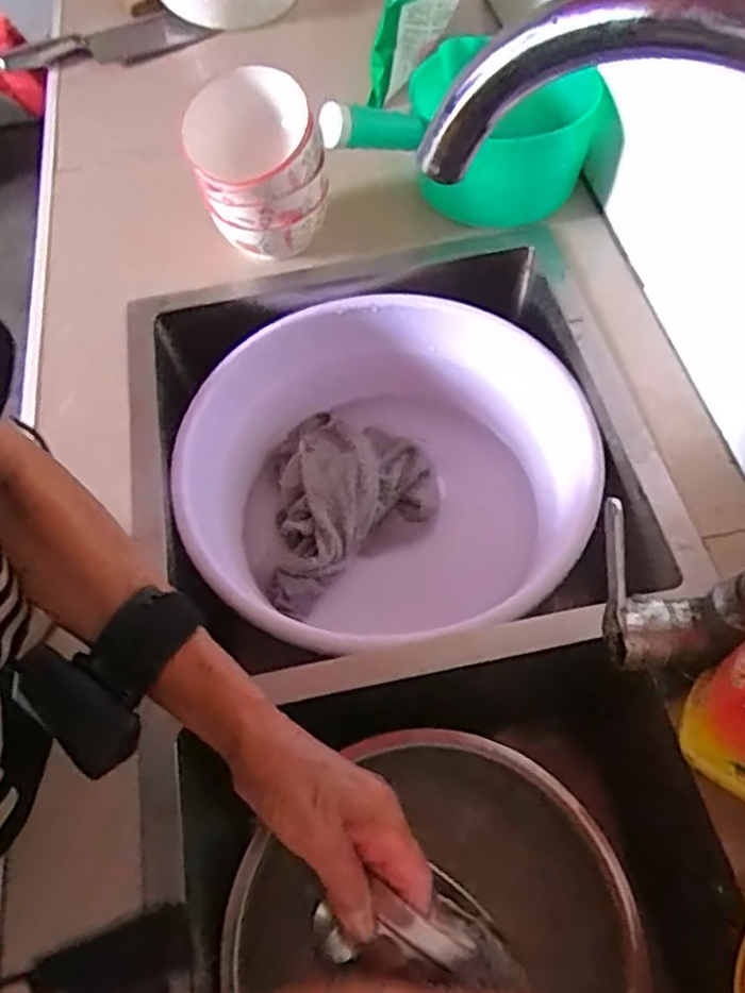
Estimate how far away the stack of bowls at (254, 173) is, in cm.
68.6
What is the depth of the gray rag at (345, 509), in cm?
72.8
